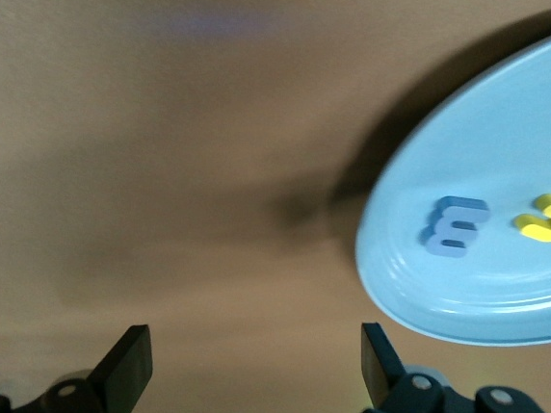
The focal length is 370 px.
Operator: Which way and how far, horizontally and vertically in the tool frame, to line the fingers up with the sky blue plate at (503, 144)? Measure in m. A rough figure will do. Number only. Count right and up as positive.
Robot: [0.11, 0.08]
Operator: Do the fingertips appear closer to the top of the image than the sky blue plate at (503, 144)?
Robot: no
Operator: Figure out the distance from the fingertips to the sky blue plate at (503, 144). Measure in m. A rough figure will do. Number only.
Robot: 0.14
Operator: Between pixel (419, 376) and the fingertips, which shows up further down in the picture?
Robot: pixel (419, 376)
